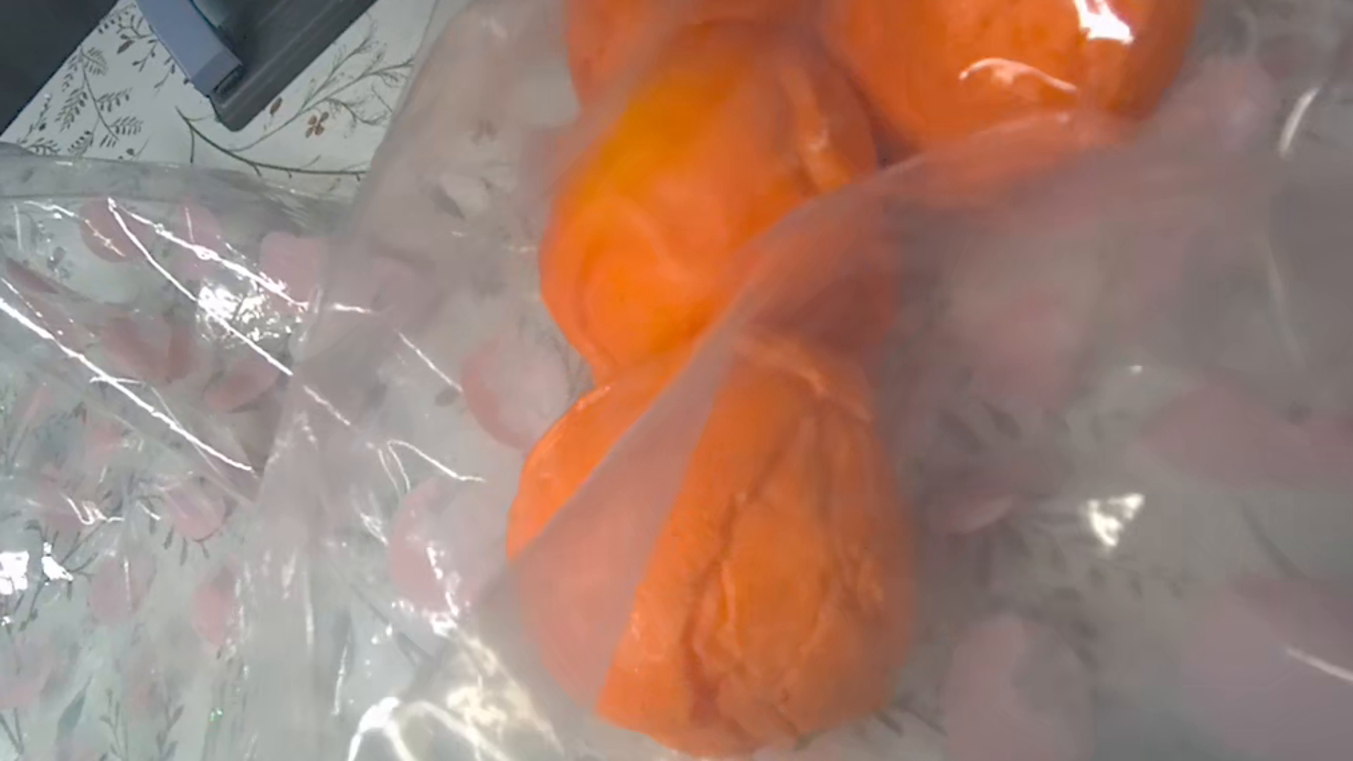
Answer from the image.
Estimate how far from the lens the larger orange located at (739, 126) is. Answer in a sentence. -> The camera is 17.4 cm from the larger orange located at (739, 126).
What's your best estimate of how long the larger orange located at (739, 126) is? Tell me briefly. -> 7.3 cm, roughly.
